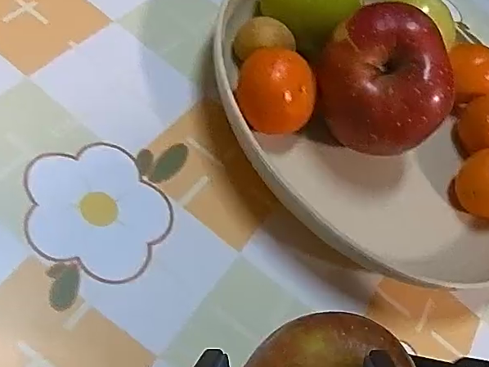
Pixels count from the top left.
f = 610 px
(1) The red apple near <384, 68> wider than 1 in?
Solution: yes
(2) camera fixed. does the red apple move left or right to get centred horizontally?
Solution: left
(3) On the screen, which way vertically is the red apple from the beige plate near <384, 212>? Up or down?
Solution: up
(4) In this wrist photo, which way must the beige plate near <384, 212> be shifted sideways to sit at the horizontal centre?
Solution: left
